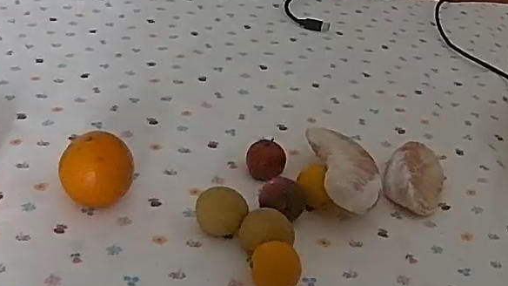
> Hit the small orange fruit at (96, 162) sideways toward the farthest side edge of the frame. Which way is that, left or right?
right
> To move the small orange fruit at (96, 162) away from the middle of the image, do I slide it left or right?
left
